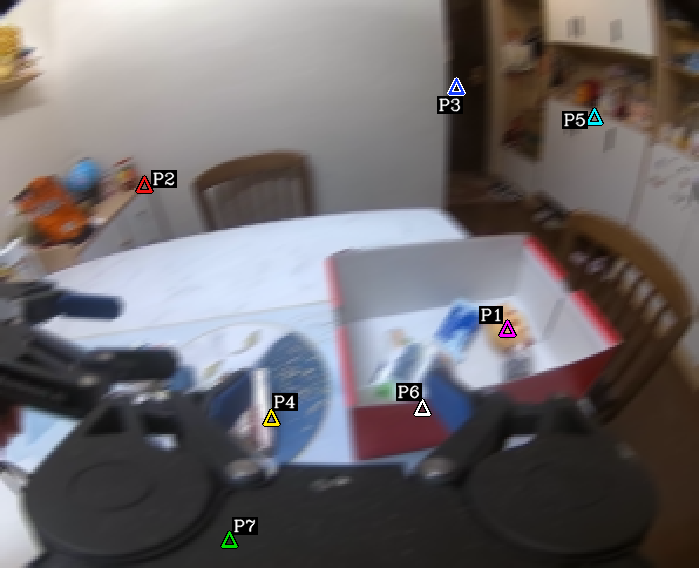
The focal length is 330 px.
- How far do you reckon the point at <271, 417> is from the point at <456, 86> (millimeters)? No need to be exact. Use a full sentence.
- The distance from the point at <271, 417> to the point at <456, 86> is 3107 mm.
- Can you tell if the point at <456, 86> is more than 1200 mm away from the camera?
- Yes
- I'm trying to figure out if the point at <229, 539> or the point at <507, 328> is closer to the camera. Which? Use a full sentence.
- Out of the point at <229, 539> and the point at <507, 328>, closest to the camera is the point at <229, 539>.
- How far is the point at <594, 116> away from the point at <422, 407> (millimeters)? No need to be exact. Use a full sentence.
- Measured in 3D, the distance from the point at <594, 116> to the point at <422, 407> is 2279 mm.
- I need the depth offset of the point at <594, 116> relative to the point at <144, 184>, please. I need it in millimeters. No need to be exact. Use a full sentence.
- Relative to the camera, the point at <594, 116> is deeper than the point at <144, 184> by 233 mm.
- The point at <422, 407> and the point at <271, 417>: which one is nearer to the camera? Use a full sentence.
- Of the point at <422, 407> and the point at <271, 417>, the shallower in depth is the point at <422, 407>.
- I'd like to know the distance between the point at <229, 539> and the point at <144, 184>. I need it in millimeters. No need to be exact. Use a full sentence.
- The real-world distance between the point at <229, 539> and the point at <144, 184> is approximately 1450 mm.
